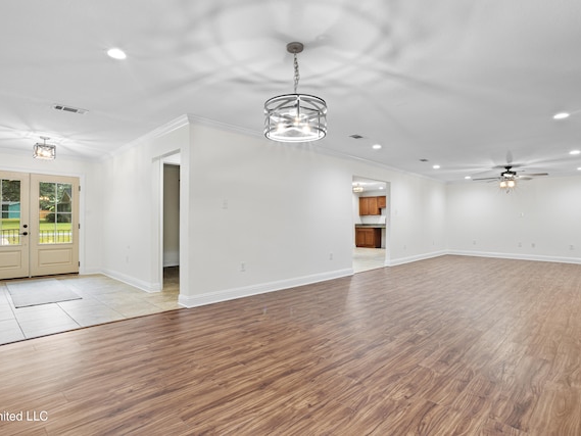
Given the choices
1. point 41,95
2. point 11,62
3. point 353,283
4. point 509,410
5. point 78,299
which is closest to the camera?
point 509,410

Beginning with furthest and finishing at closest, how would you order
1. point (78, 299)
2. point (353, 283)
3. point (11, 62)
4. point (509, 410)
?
point (353, 283), point (78, 299), point (11, 62), point (509, 410)

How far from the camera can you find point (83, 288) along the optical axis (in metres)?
5.50

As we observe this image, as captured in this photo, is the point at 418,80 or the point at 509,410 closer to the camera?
the point at 509,410

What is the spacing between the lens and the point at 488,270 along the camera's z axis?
7.94m

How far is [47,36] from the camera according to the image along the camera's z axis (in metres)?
2.41

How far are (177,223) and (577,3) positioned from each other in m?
8.06

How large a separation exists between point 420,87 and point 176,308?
4.02 m

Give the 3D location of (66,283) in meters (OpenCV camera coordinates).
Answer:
(-4.23, 1.23, 5.94)

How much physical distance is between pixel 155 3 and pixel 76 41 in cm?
92

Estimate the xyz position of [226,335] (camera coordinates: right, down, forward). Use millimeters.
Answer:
(-682, 1241, 3356)

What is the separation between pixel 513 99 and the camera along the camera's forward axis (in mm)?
3743

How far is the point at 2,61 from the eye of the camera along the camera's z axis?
2793 mm

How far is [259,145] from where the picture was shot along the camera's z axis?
207 inches

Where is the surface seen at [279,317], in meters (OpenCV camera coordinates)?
(-0.14, 1.24, 4.00)

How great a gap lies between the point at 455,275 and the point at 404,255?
2012 mm

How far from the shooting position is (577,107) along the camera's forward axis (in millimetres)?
3979

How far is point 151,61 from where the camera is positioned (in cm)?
284

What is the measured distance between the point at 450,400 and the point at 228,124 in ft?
13.5

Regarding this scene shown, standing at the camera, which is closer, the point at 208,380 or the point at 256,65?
the point at 208,380

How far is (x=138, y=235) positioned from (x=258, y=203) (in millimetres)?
2250

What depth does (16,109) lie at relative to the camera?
400cm

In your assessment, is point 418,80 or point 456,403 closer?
point 456,403
